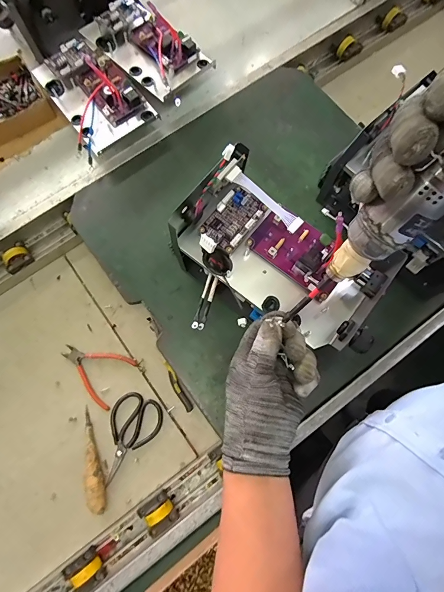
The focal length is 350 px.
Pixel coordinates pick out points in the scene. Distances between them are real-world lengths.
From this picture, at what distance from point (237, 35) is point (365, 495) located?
35.83 inches

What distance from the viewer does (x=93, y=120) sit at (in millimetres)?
682

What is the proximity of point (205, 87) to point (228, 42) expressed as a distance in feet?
0.457

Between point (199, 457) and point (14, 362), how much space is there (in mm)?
411

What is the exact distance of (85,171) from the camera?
70.8 centimetres

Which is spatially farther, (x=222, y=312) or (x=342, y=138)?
(x=342, y=138)

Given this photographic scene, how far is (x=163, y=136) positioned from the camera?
744 mm

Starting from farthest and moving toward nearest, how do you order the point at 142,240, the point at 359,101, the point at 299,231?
the point at 359,101
the point at 142,240
the point at 299,231

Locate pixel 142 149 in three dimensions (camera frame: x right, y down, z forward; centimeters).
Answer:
(-16.6, -30.5, 71.6)

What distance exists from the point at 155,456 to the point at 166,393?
11.5 centimetres

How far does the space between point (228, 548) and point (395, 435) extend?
0.174m

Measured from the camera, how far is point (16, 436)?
652 millimetres

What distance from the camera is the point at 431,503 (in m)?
0.235

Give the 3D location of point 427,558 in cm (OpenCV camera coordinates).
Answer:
(12.2, 15.5, 20.7)

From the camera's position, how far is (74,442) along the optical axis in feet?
2.143

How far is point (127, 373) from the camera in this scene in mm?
683

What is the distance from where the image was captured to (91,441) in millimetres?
647

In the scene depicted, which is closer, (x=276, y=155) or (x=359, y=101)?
(x=276, y=155)

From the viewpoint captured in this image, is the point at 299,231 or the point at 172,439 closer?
the point at 299,231

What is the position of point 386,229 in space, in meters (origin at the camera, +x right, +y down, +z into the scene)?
(0.108, -0.044, 0.228)

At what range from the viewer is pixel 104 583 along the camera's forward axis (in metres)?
0.533

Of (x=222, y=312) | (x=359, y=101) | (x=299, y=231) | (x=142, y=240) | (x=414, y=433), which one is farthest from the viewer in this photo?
(x=359, y=101)

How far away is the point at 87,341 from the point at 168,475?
30.0 cm
